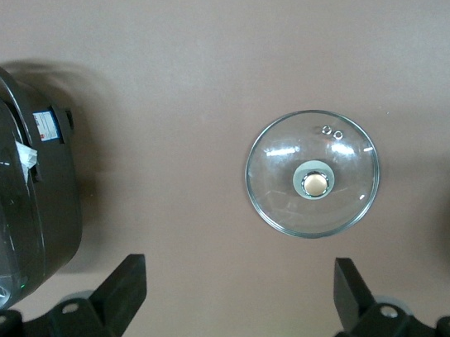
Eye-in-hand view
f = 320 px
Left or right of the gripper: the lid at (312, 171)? right
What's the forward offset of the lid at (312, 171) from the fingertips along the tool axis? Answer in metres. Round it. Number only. 0.37
